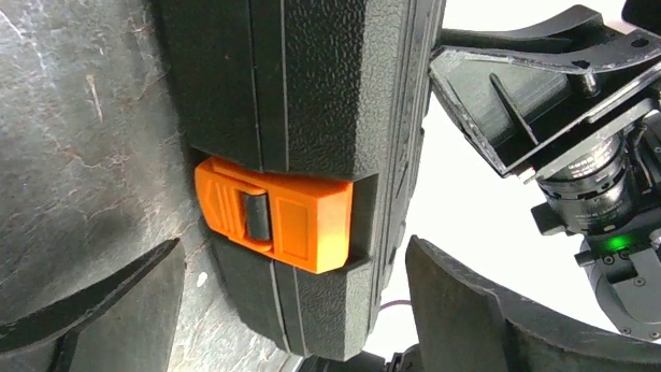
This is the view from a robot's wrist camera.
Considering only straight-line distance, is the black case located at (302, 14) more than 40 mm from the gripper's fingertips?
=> yes
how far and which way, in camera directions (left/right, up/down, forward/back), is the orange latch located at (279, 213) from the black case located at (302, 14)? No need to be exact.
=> 7 mm left, 48 mm down and 41 mm forward
